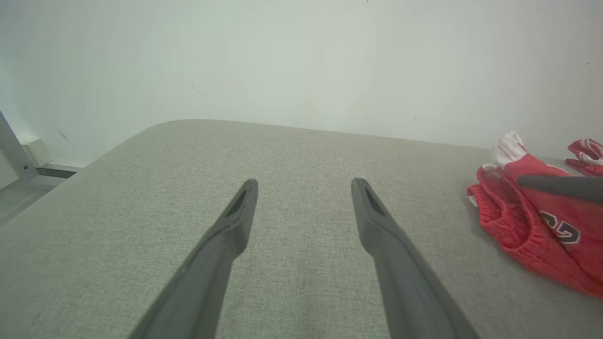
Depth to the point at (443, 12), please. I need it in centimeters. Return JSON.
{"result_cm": 48.5}

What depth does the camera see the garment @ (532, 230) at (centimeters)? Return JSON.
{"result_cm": 19.8}

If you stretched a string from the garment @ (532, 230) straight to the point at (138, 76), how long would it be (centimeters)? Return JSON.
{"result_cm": 79.9}

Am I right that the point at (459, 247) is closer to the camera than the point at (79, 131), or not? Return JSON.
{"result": true}

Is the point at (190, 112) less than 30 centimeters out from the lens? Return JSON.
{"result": false}

